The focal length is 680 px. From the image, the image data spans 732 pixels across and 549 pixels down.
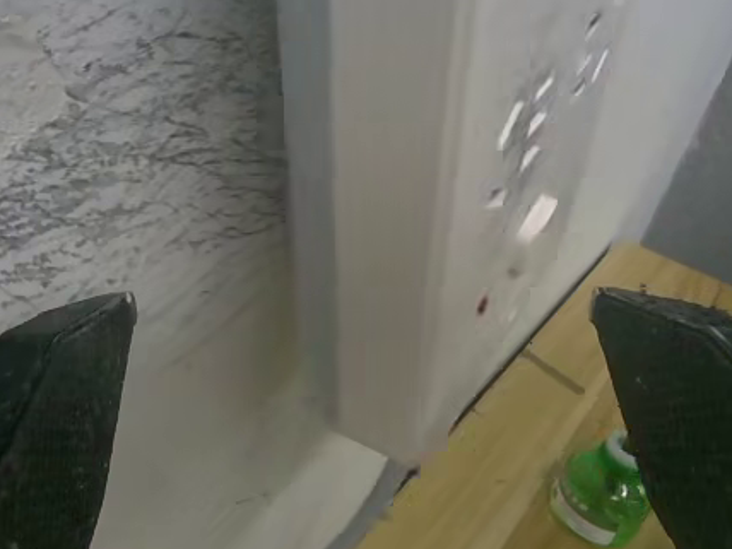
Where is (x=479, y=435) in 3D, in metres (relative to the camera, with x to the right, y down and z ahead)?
(0.061, 0.087, 0.380)

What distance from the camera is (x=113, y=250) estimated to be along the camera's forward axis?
109 millimetres

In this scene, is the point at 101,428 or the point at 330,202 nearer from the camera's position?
the point at 101,428

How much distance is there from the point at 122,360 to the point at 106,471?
0.047ft

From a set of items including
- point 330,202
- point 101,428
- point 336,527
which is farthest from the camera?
point 336,527

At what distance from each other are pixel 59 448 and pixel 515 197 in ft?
0.281

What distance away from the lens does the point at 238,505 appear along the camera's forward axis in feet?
0.655

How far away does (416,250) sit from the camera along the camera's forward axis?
0.111 meters

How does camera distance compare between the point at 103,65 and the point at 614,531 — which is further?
the point at 614,531

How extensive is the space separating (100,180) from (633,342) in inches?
3.15

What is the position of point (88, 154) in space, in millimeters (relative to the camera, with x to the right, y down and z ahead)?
(-41, -18, 96)

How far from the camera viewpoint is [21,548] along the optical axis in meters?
0.063

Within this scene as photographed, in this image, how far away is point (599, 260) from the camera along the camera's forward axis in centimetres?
56.0

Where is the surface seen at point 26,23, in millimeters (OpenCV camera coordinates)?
(-42, -31, 80)

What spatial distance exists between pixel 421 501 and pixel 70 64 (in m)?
0.296

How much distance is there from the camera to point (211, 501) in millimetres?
180

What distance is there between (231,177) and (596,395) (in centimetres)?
34.8

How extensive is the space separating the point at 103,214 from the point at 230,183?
2.7 centimetres

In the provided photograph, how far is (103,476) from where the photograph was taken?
0.279 feet

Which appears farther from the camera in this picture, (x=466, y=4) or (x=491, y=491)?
(x=491, y=491)

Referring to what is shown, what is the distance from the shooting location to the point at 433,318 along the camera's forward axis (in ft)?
0.405

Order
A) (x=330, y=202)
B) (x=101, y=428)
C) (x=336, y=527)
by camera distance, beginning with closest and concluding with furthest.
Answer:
(x=101, y=428) < (x=330, y=202) < (x=336, y=527)

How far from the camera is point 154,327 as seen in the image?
0.410ft
